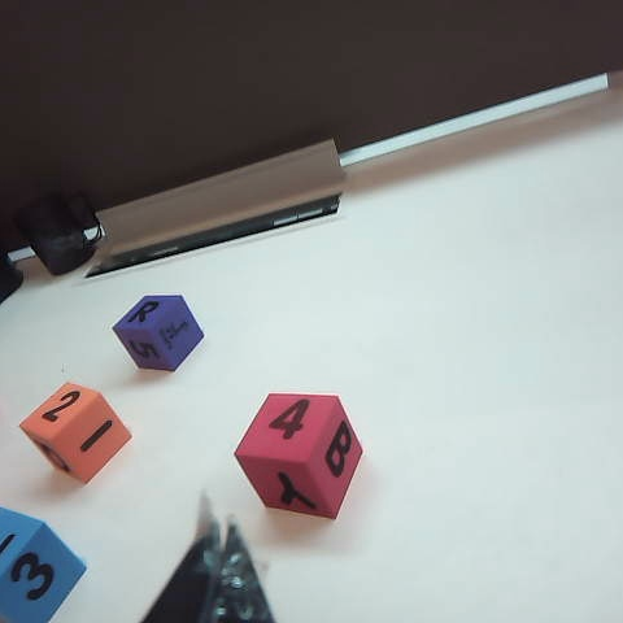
In end-effector coordinates, the vertical delta from the gripper's pointing axis to the blue block seen at (16, 570) is 22.7 centimeters down.
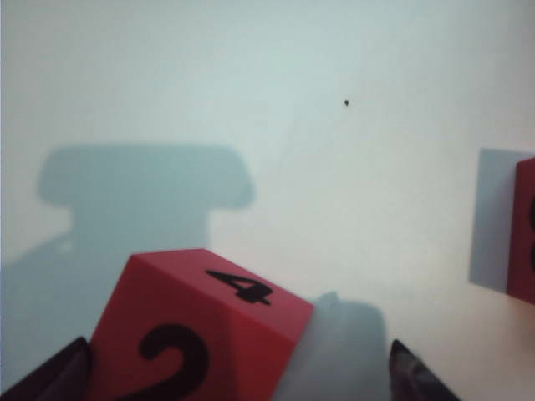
In end-effector coordinates, the vertical delta from the gripper's pointing axis to the red block seen at (192, 327) is 0.3 centimeters up.
